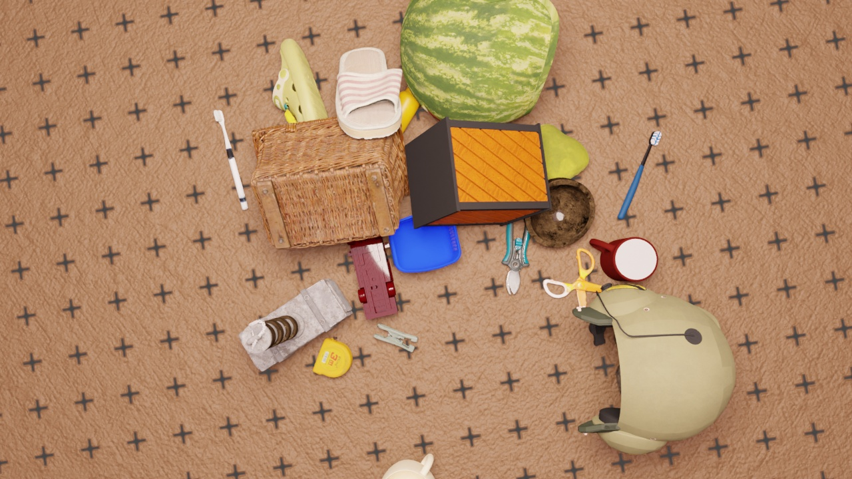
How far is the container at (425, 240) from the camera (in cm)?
104.4
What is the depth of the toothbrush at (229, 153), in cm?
108.8
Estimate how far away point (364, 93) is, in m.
0.967
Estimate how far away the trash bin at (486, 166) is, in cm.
97.5
